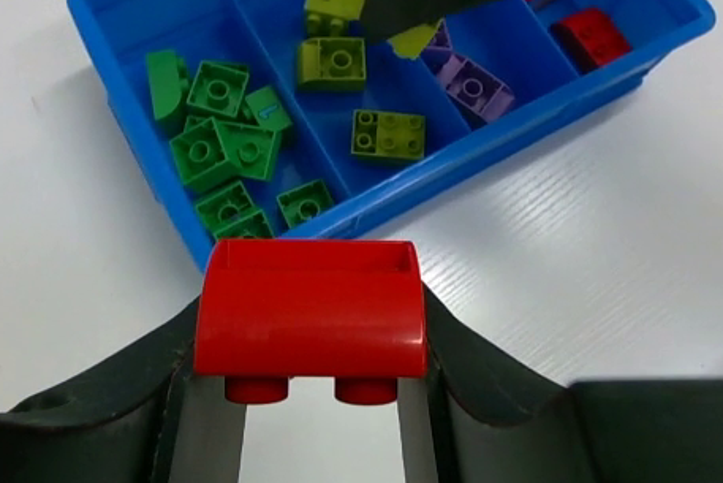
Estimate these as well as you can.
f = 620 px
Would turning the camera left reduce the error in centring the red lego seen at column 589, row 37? no
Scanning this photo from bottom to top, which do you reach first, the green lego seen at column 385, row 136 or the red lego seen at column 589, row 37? the green lego
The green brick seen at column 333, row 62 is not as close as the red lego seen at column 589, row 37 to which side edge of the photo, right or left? right
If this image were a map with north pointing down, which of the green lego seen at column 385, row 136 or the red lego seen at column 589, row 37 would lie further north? the green lego
